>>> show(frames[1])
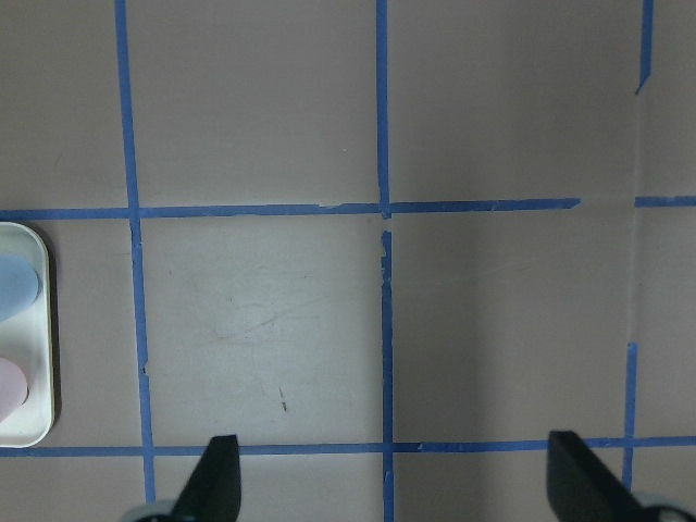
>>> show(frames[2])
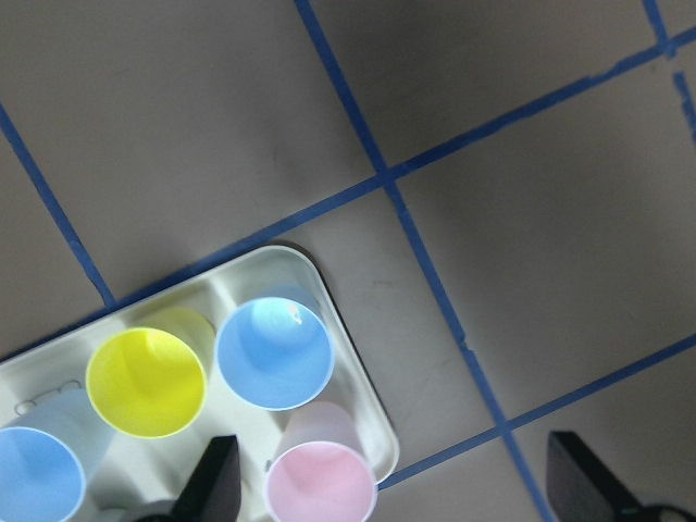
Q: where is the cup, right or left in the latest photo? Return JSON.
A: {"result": "left"}
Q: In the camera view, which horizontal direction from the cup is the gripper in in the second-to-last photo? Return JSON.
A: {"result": "right"}
